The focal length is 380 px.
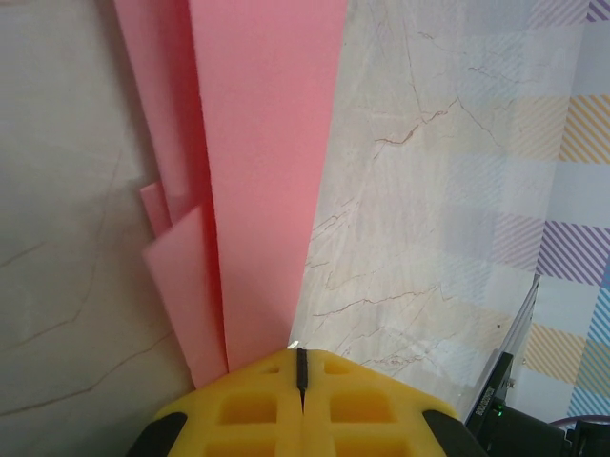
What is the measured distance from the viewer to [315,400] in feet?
0.219

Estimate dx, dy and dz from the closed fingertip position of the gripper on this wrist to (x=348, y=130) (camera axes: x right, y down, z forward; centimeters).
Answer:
(1.2, -6.1, 0.3)

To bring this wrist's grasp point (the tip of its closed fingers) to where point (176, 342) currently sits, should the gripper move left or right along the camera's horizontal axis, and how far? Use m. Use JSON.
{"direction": "left", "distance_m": 0.023}

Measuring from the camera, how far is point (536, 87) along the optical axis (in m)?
0.274

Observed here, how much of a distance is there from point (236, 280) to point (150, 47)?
4.2 centimetres

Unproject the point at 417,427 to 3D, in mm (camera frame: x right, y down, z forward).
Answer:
(19, 31, 58)

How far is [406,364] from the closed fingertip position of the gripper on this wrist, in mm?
92

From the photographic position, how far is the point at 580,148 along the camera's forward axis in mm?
513

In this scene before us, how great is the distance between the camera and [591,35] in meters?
0.484

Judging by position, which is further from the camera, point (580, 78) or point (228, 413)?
point (580, 78)

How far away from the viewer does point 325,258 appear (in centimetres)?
10.0

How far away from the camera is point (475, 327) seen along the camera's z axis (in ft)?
0.884

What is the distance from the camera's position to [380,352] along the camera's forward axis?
142 millimetres

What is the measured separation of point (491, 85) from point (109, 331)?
0.199 metres

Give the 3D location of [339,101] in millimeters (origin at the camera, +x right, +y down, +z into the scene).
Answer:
(10, -31, 91)

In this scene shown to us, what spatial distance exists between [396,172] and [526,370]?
2.185ft

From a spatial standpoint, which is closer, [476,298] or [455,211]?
[455,211]

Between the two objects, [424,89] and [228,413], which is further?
[424,89]

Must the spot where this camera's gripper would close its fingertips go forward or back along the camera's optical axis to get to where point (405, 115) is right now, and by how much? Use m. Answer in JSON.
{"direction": "forward", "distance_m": 0.026}

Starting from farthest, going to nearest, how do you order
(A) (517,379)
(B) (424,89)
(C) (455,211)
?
(A) (517,379)
(C) (455,211)
(B) (424,89)

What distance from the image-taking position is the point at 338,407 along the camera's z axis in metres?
0.071

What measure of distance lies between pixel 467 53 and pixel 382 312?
11.0 centimetres

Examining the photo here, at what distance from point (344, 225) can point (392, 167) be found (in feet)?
0.096

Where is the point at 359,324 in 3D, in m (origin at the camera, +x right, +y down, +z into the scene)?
(0.020, 0.031, 0.123)

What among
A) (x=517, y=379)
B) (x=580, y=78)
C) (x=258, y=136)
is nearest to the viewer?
(x=258, y=136)

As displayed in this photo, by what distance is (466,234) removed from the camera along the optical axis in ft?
0.665

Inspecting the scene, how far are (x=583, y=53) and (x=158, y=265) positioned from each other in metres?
0.634
